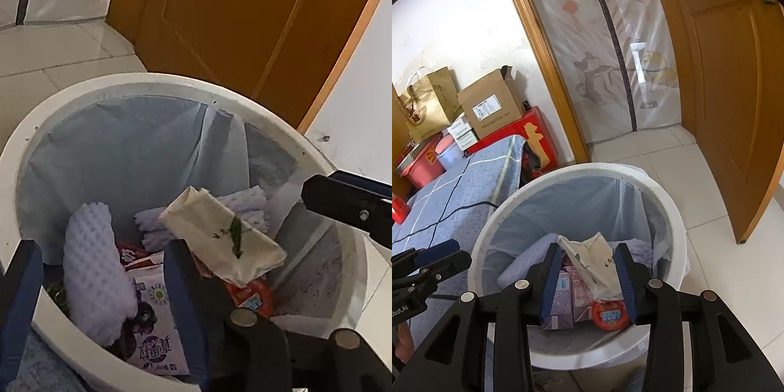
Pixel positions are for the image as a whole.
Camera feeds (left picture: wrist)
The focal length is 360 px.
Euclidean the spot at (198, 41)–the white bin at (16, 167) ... 90.5 cm.
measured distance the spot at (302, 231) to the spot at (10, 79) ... 103.9 cm.
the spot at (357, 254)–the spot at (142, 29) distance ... 121.9 cm.
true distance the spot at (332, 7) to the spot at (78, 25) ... 111.5 cm.
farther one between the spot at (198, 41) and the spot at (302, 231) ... The spot at (198, 41).
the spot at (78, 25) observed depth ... 131.9 cm.
